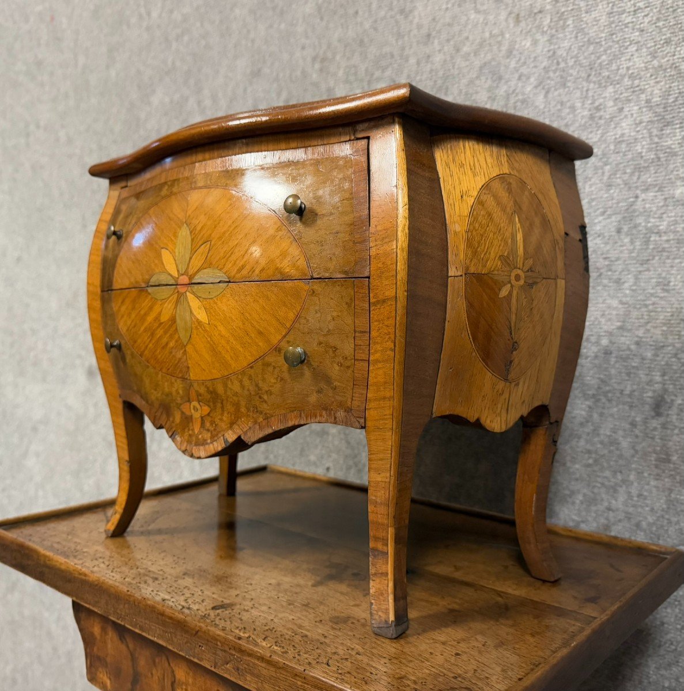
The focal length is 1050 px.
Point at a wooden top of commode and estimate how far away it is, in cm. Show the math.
Position in the image: (348, 114)
Edges: (93, 166), (580, 139)
Apparent span = sqrt((580 - 93)**2 + (166 - 139)**2) = 488 px
Physical span ~ 35.9 cm
Depth = focal length * physical span / apparent span = 1050 * 35.9 / 488 = 77.2 cm
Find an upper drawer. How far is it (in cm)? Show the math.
Position in the image: (245, 220)
Edges: (106, 243), (367, 200)
Apparent span = sqrt((367 - 106)**2 + (243 - 200)**2) = 265 px
Physical span ~ 20.0 cm
Depth = focal length * physical span / apparent span = 1050 * 20.0 / 265 = 79.2 cm
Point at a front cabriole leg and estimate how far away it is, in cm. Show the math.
Position in the image: (399, 345)
Edges: (386, 636), (411, 121)
Apparent span = sqrt((411 - 386)**2 + (636 - 121)**2) = 516 px
Physical span ~ 36.2 cm
Depth = focal length * physical span / apparent span = 1050 * 36.2 / 516 = 73.7 cm
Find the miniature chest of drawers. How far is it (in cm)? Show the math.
Position in the image: (345, 296)
Edges: (88, 287), (586, 296)
Apparent span = sqrt((586 - 88)**2 + (296 - 287)**2) = 498 px
Physical span ~ 37.2 cm
Depth = focal length * physical span / apparent span = 1050 * 37.2 / 498 = 78.4 cm
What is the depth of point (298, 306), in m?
0.77
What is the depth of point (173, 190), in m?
0.85
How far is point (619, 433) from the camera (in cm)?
101.5
